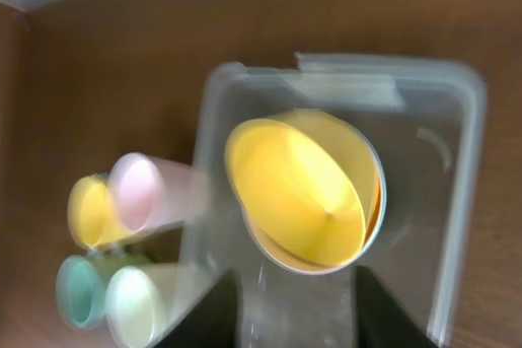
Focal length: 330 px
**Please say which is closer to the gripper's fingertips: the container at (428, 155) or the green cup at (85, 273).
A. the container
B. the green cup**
A

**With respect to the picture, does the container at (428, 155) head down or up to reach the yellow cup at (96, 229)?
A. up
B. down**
B

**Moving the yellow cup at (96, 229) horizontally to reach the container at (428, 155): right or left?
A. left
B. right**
B

